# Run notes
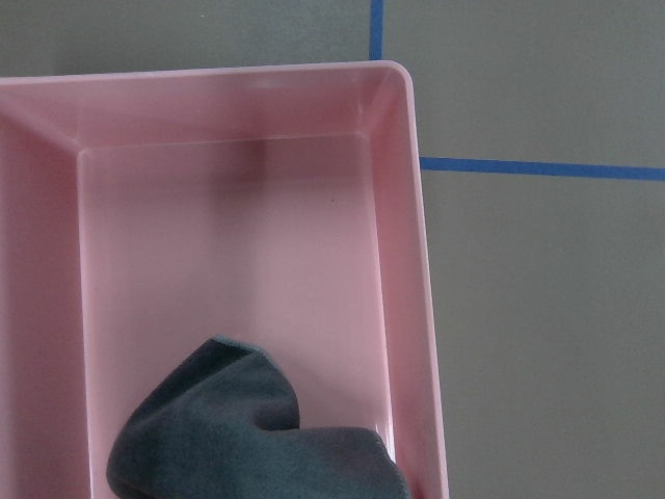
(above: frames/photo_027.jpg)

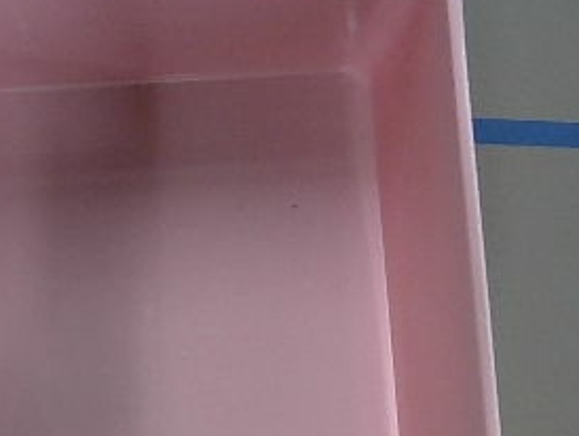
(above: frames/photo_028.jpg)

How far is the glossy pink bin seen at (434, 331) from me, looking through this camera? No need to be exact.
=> It's about 12 inches away.
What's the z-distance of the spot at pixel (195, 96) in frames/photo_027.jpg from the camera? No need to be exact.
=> It's about 12 inches away.
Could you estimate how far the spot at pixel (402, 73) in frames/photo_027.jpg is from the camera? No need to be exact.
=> Estimated at 11 inches.
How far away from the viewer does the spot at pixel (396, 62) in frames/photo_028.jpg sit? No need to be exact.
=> Roughly 14 inches from the viewpoint.
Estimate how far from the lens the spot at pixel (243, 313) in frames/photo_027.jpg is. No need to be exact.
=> Roughly 14 inches from the viewpoint.
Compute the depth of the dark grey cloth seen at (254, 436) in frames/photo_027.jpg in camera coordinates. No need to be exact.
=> The dark grey cloth seen at (254, 436) in frames/photo_027.jpg sits about 11 inches away.
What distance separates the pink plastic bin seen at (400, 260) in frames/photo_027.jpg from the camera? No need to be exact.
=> Estimated at 13 inches.
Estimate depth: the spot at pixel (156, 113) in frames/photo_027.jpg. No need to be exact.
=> The depth is 13 inches.
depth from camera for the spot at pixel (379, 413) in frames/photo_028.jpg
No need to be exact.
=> Approximately 14 inches.
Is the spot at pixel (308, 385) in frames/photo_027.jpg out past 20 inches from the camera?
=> No
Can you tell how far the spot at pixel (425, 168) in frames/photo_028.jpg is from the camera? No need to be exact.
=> It's 12 inches away.
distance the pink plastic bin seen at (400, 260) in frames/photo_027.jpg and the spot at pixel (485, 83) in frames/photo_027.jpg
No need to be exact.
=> Around 7 inches.
